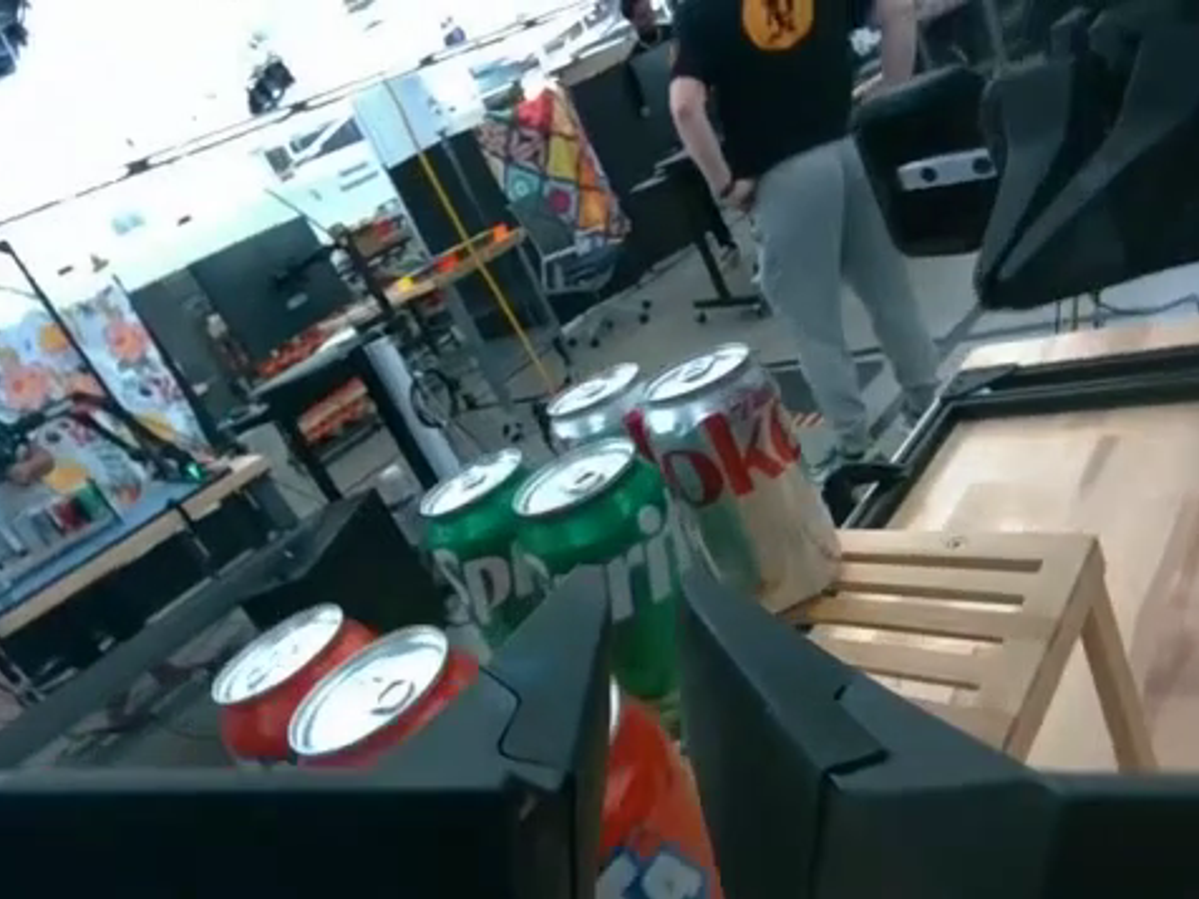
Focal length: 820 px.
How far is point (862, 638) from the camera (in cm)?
35.8
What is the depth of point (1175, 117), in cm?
19.2
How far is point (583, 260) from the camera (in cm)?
511.0
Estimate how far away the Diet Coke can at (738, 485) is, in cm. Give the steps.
Actual span ≈ 12.3 cm
Edges: (682, 365), (793, 602)
Apparent span = √((793 − 682)² + (602 − 365)²) = 262 px
Depth = focal length × actual span ÷ apparent span = 820 × 12.3 ÷ 262 = 38.5 cm
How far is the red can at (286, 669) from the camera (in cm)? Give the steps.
Actual span ≈ 6.2 cm
Edges: (229, 749), (332, 606)
Apparent span = √((332 − 229)² + (749 − 606)²) = 176 px
Depth = focal length × actual span ÷ apparent span = 820 × 6.2 ÷ 176 = 28.9 cm
